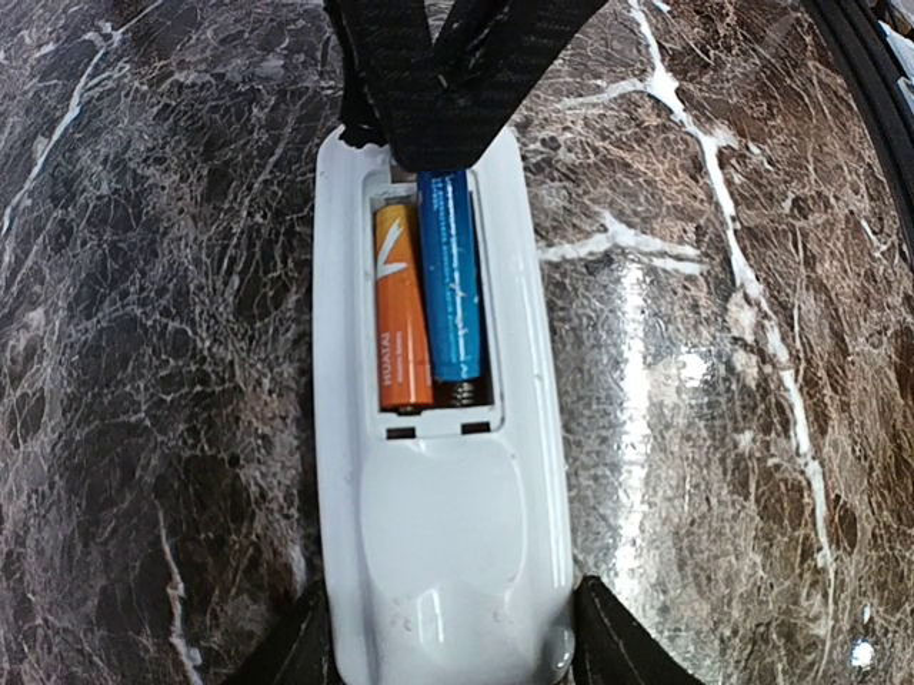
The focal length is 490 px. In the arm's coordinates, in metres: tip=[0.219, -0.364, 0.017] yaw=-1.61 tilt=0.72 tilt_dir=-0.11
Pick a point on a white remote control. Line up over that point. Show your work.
White remote control: at (443, 557)
Going straight down, the gripper lands at: (456, 603)
Error right in the picture ~ -0.004 m
Error up in the picture ~ 0.013 m
Picture right, in the arm's axes = (cos(yaw), sin(yaw)) = (cos(-1.61), sin(-1.61)) = (-0.039, -0.999)
Picture up, in the arm's axes = (-sin(yaw), cos(yaw)) = (0.999, -0.039)
Move = error right * picture right + error up * picture up = -0.004 * (-0.039, -0.999) + 0.013 * (0.999, -0.039) = (0.013, 0.003) m
Target = tip + move = (0.219, -0.364) + (0.013, 0.003) = (0.232, -0.361) m
Length of the move = sqrt(0.013**2 + 0.003**2) = 0.013 m
Lined up to begin with (within 0.02 m)? 0.013 < 0.02, so yes
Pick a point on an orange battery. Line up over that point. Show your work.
Orange battery: at (402, 306)
Going straight down, the gripper lands at: (456, 603)
Error right in the picture ~ -0.010 m
Error up in the picture ~ 0.060 m
Picture right, in the arm's axes = (cos(yaw), sin(yaw)) = (cos(-1.61), sin(-1.61)) = (-0.039, -0.999)
Picture up, in the arm's axes = (-sin(yaw), cos(yaw)) = (0.999, -0.039)
Move = error right * picture right + error up * picture up = -0.010 * (-0.039, -0.999) + 0.060 * (0.999, -0.039) = (0.060, 0.008) m
Target = tip + move = (0.219, -0.364) + (0.060, 0.008) = (0.279, -0.356) m
Length of the move = sqrt(0.060**2 + 0.008**2) = 0.061 m
Lined up to begin with (within 0.02 m)? 0.061 >= 0.02, so no
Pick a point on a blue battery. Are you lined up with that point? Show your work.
Blue battery: at (454, 278)
Going straight down, the gripper lands at: (456, 603)
Error right in the picture ~ -0.001 m
Error up in the picture ~ 0.064 m
Picture right, in the arm's axes = (cos(yaw), sin(yaw)) = (cos(-1.61), sin(-1.61)) = (-0.039, -0.999)
Picture up, in the arm's axes = (-sin(yaw), cos(yaw)) = (0.999, -0.039)
Move = error right * picture right + error up * picture up = -0.001 * (-0.039, -0.999) + 0.064 * (0.999, -0.039) = (0.064, -0.001) m
Target = tip + move = (0.219, -0.364) + (0.064, -0.001) = (0.283, -0.365) m
Length of the move = sqrt(0.064**2 + (-0.001)**2) = 0.064 m
Lined up (within 0.02 m)? 0.064 >= 0.02, so no
